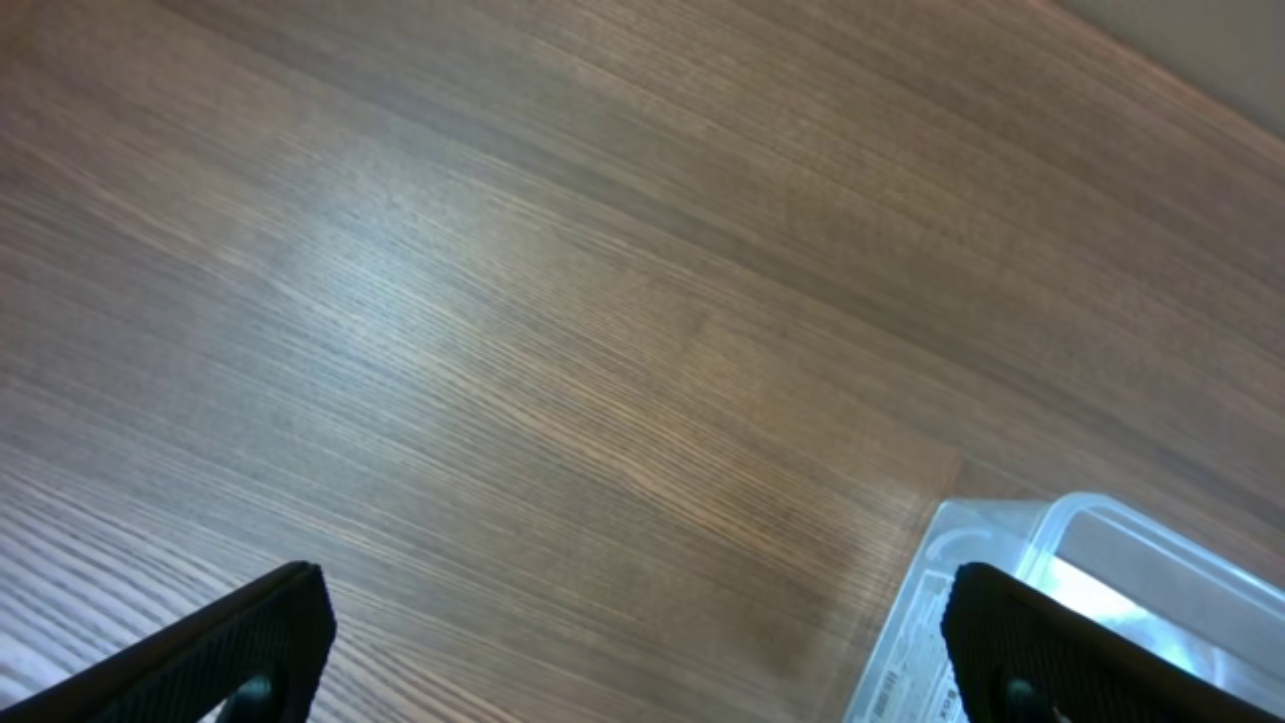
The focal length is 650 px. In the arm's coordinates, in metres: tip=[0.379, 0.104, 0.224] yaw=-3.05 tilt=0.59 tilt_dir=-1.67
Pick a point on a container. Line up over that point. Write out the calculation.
Container: pixel (1081, 549)
Where the gripper would land: (582, 488)
Offset right in the picture ≈ 0.278 m
Offset up in the picture ≈ -0.034 m
Picture right, in the arm's axes = (cos(yaw), sin(yaw)) = (cos(-3.05), sin(-3.05)) = (-0.996, -0.091)
Picture up, in the arm's axes = (-sin(yaw), cos(yaw)) = (0.091, -0.996)
Move = offset right × picture right + offset up × picture up = 0.278 × (-0.996, -0.091) + (-0.034) × (0.091, -0.996) = (-0.280, 0.009) m
Target = tip + move = (0.379, 0.104) + (-0.280, 0.009) = (0.099, 0.113) m
Distance to move = √((-0.280)² + 0.009²) = 0.280 m
Lined up already (within 0.02 m)? 0.280 ≥ 0.02, so no
